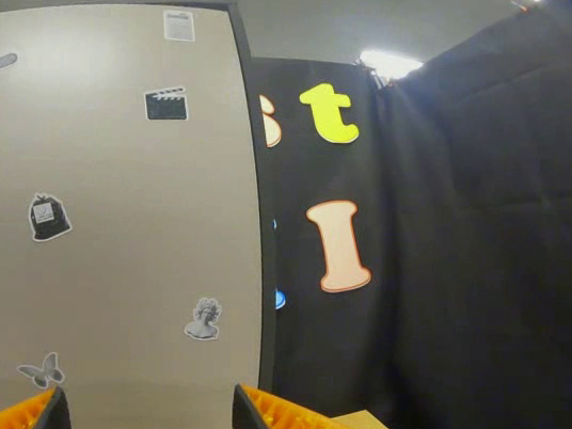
- Is it point (368, 330) or point (133, 365) that's closer to the camera?
- point (133, 365)
- From point (84, 44), how far is point (133, 365)?
- about 42.2 centimetres
- Distance of point (289, 377) from the lens?
- about 93.5 centimetres
- Does point (59, 367) appear deeper in the image than point (304, 394)? Return a boolean.
- false
- Work out how far point (41, 189) is from the camera's viewpoint.
- about 27.1 centimetres
- 20 centimetres: is point (84, 44) farther than that from the camera? Return a boolean.
- true
